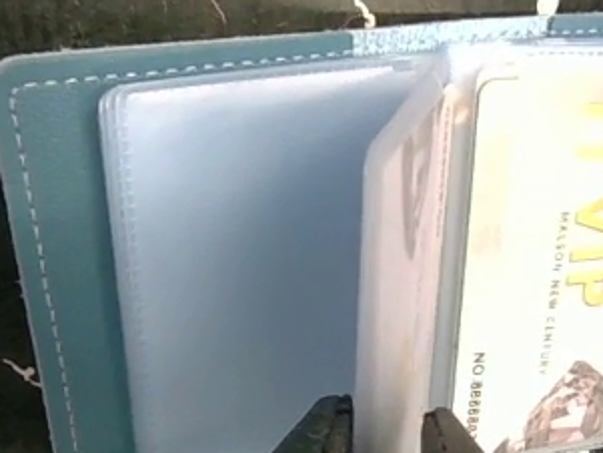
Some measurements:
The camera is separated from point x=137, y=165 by 0.151 m.
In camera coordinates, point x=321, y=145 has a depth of 0.158 m.
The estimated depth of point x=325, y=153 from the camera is 0.159 m.
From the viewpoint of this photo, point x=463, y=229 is 0.170 m away.
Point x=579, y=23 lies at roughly 0.170 m from the camera.
